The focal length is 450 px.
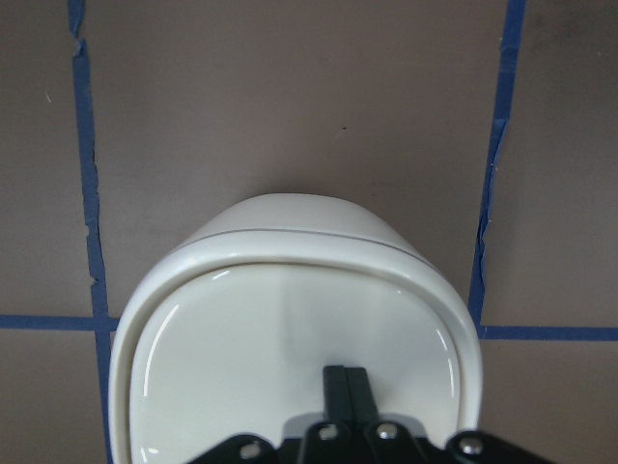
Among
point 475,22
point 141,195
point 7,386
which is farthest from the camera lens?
point 7,386

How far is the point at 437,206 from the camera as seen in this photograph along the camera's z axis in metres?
0.28

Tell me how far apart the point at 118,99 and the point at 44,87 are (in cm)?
4.2

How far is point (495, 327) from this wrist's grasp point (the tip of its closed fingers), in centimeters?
17.6

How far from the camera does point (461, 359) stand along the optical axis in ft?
0.51

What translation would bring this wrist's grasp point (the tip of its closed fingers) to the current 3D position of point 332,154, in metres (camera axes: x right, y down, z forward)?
(0.000, -0.105, 0.108)

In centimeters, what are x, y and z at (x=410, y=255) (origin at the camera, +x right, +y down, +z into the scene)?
(3.3, 0.9, 15.5)

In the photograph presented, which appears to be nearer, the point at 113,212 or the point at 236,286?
the point at 236,286

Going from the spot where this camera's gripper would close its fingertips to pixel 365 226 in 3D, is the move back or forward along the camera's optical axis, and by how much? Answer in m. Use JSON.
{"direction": "forward", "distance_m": 0.046}

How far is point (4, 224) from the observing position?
0.28m

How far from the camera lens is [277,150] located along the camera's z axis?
0.27 meters

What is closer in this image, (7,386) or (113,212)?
(113,212)

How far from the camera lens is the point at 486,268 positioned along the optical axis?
286mm

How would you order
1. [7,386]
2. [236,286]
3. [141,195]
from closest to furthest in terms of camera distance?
[236,286] → [141,195] → [7,386]

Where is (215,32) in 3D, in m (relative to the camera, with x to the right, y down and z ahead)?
(-0.056, -0.110, 0.250)

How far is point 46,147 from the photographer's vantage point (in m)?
0.27

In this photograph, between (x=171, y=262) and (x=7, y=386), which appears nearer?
(x=171, y=262)

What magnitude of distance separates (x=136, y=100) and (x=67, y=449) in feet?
0.82

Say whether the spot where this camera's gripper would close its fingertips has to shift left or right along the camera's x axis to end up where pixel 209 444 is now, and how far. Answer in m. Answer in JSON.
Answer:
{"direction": "left", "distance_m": 0.049}

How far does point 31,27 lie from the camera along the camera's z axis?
9.77 inches

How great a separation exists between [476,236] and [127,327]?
0.696 feet

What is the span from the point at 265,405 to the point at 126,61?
205 mm

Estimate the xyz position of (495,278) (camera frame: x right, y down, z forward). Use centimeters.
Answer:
(11.7, 3.2, 28.8)

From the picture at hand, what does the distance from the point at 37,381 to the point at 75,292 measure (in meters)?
0.07

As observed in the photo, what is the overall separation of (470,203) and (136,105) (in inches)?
8.21

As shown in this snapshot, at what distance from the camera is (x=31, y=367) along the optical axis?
302 mm

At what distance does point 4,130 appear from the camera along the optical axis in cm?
26.2
